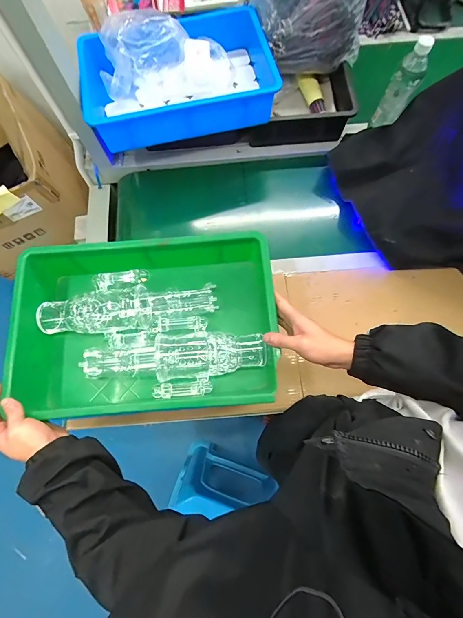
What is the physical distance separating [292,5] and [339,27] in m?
0.12

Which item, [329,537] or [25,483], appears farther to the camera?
[25,483]

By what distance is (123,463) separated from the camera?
145.3 cm

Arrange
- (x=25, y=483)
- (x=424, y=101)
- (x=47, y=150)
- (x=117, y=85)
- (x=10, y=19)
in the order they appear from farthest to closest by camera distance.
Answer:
1. (x=47, y=150)
2. (x=424, y=101)
3. (x=117, y=85)
4. (x=10, y=19)
5. (x=25, y=483)

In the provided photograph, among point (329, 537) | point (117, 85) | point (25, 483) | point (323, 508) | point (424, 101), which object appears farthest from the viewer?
point (424, 101)

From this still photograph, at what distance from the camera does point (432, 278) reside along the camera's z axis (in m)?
0.69

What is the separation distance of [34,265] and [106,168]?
426 mm

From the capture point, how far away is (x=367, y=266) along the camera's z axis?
69.6 cm

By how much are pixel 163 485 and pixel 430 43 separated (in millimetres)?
1776

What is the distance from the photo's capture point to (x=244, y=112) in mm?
662

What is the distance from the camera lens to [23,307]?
0.48 m

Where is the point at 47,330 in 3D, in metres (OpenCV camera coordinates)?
(-0.312, 0.036, 0.501)

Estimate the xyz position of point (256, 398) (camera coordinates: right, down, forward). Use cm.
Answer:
(3.8, 13.2, 43.4)

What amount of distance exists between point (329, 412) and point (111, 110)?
2.751 ft

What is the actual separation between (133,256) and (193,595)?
45.2 cm

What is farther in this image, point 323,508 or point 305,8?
point 305,8

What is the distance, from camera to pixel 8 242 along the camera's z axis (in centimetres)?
100.1

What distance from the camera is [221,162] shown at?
2.675 feet

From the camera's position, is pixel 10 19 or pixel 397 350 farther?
pixel 10 19

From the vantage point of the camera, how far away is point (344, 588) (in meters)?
0.18

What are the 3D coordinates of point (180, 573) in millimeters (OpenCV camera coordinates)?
(-47, 243, 271)

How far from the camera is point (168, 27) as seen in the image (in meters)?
0.60

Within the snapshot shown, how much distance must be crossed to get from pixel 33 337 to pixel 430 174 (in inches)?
34.49
